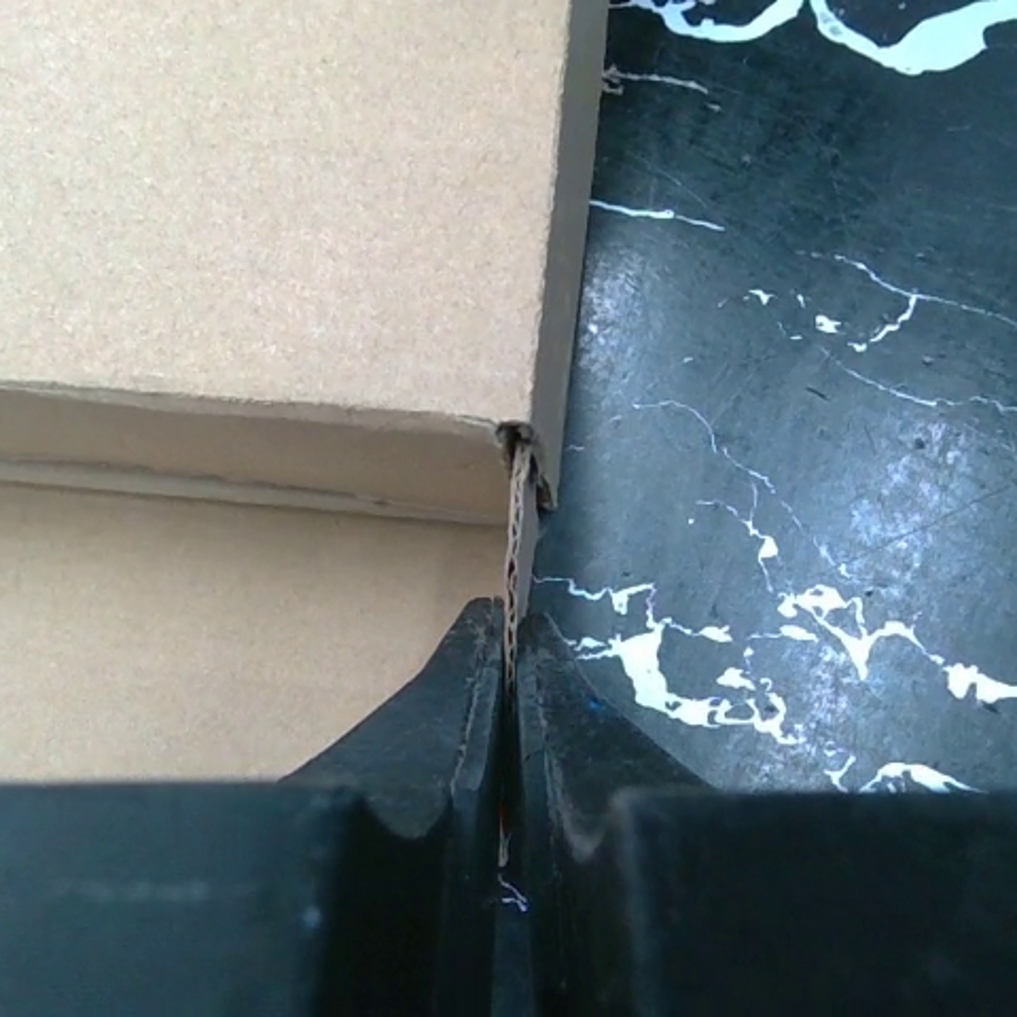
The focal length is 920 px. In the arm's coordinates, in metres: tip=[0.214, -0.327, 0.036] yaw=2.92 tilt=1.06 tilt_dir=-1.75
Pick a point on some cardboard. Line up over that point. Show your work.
Cardboard: at (113, 244)
Where the gripper would land: (518, 632)
Error right in the image ≈ -0.047 m
Error up in the image ≈ 0.047 m
Image right, in the arm's axes = (cos(yaw), sin(yaw)) = (cos(2.92), sin(2.92)) = (-0.976, 0.220)
Image up, in the arm's axes = (-sin(yaw), cos(yaw)) = (-0.220, -0.976)
Move = error right · image right + error up · image up = -0.047 · (-0.976, 0.220) + 0.047 · (-0.220, -0.976) = (0.036, -0.056) m
Target = tip + move = (0.214, -0.327) + (0.036, -0.056) = (0.250, -0.383) m
Length of the move = √(0.036² + (-0.056)²) = 0.067 m
Lined up already (within 0.02 m)? 0.067 ≥ 0.02, so no
